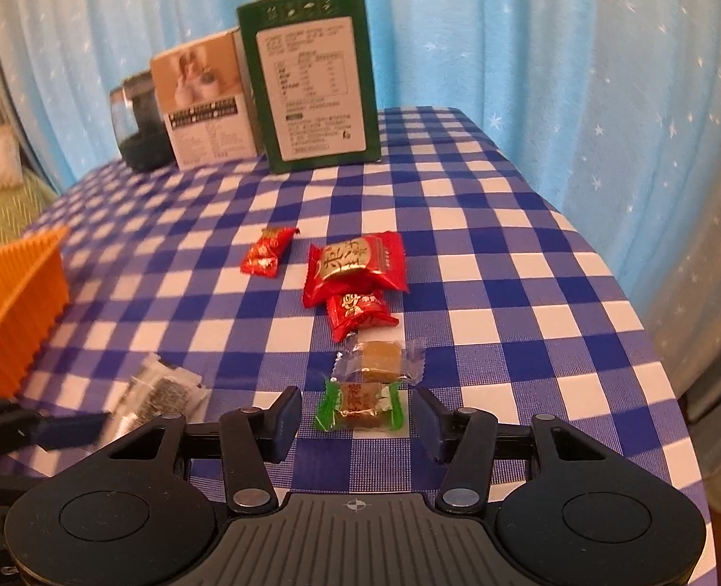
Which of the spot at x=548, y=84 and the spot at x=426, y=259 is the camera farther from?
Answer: the spot at x=548, y=84
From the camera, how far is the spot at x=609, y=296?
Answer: around 20.8 cm
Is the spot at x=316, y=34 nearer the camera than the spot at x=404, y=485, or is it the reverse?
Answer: the spot at x=404, y=485
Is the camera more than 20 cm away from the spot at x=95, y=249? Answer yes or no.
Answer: yes
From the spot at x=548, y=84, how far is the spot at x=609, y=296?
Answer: around 49.4 cm
